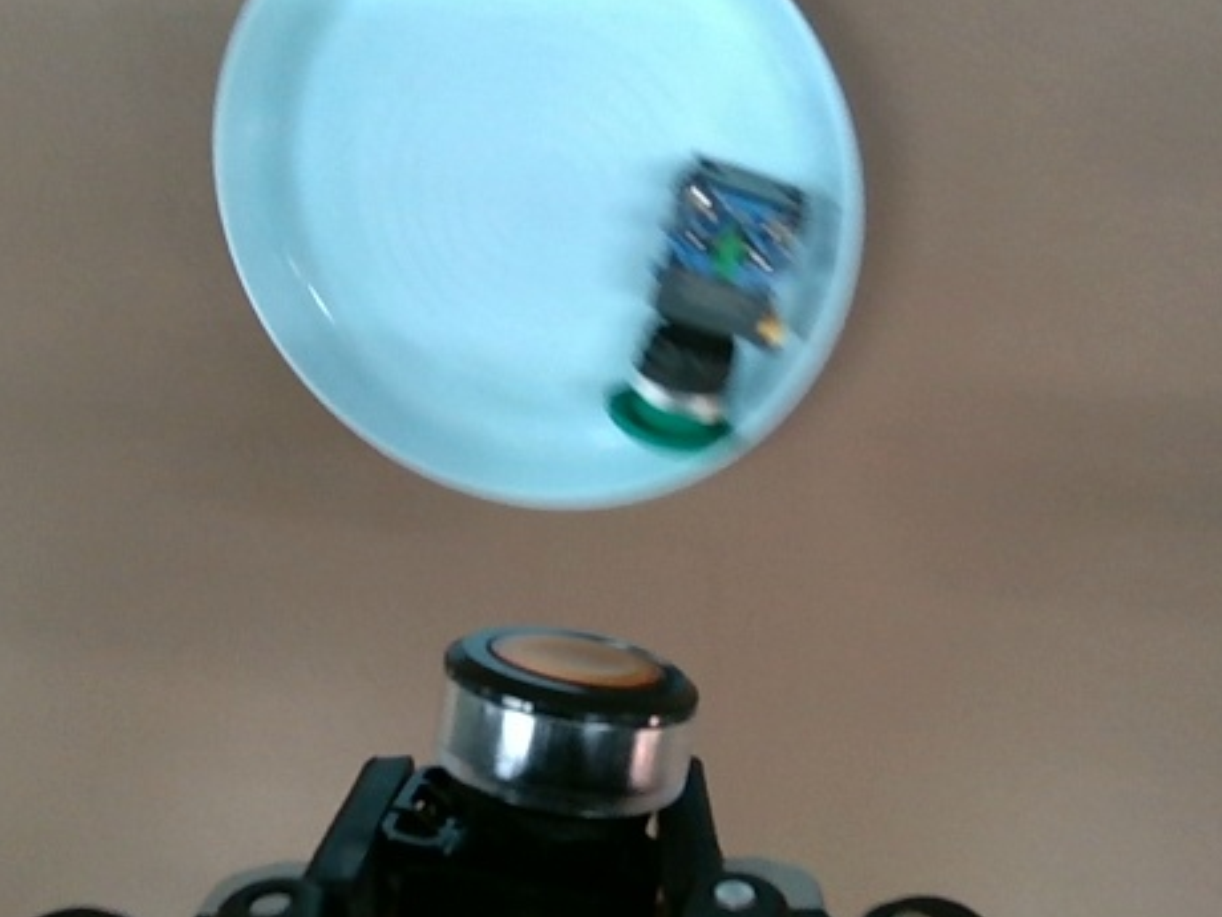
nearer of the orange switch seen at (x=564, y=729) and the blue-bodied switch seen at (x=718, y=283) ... The orange switch.
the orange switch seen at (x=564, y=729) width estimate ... 3.2 centimetres.
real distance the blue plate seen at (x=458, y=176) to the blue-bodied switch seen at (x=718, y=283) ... 8.7 centimetres.
